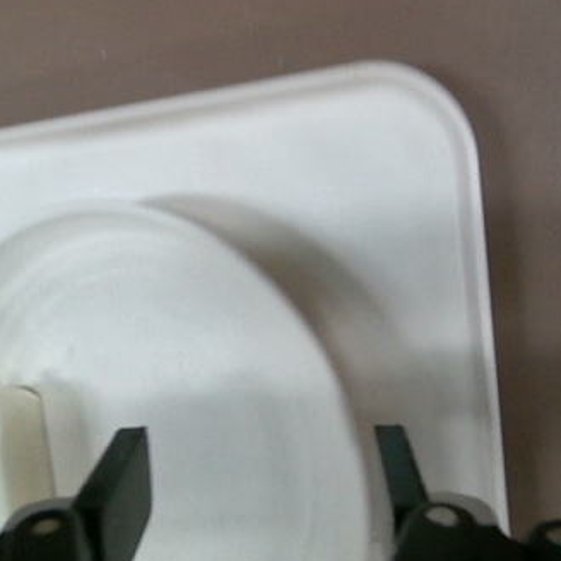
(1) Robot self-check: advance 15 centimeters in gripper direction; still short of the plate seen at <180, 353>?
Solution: No.
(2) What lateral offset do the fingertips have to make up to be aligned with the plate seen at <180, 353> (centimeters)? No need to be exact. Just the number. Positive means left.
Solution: 4
